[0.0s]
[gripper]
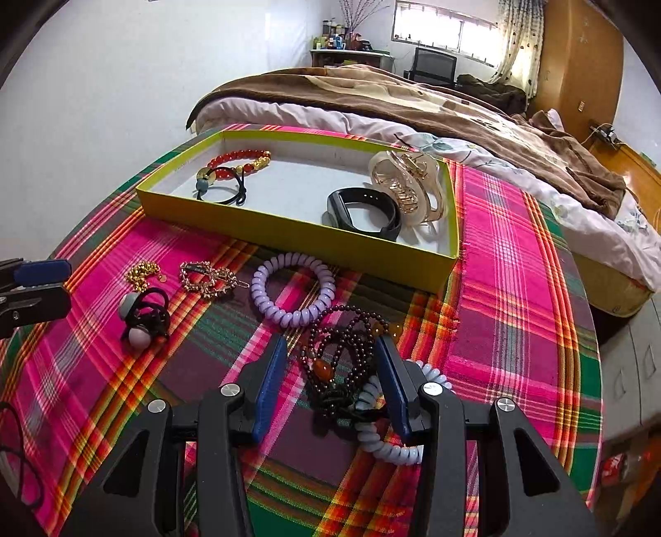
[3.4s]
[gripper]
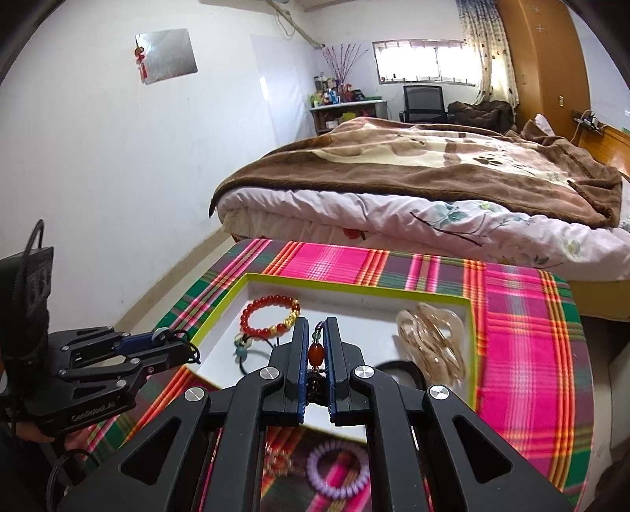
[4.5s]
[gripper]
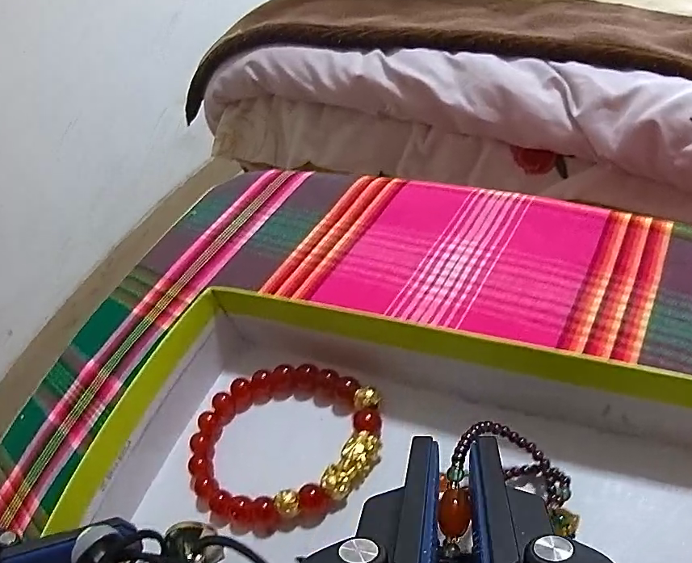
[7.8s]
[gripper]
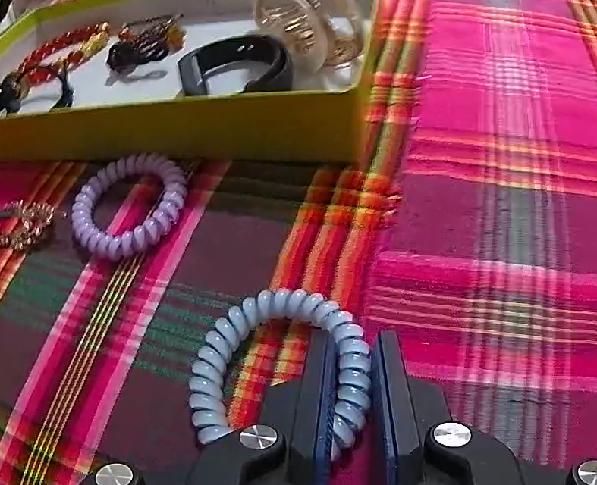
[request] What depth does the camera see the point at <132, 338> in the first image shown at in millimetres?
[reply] 114
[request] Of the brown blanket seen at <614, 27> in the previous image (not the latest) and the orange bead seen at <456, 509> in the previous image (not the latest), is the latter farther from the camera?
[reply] No.
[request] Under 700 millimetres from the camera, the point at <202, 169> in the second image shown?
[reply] No.
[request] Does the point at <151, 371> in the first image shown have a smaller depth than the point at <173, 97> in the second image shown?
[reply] Yes.
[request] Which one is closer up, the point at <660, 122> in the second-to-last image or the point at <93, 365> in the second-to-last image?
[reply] point at <93, 365> in the second-to-last image
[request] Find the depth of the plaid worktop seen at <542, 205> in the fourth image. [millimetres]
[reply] 153
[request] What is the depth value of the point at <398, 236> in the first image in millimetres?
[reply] 189
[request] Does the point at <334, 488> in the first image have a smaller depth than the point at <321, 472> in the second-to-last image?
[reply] Yes.
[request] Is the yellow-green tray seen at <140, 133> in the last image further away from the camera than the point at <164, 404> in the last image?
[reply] Yes.
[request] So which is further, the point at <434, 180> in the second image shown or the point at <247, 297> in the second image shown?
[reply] point at <434, 180> in the second image shown
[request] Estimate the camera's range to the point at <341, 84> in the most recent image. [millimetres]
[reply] 211
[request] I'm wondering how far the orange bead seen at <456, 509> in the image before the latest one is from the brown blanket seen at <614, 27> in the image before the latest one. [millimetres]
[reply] 607
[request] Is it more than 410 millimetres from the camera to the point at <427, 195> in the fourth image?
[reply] No.
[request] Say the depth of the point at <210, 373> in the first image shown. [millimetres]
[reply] 119
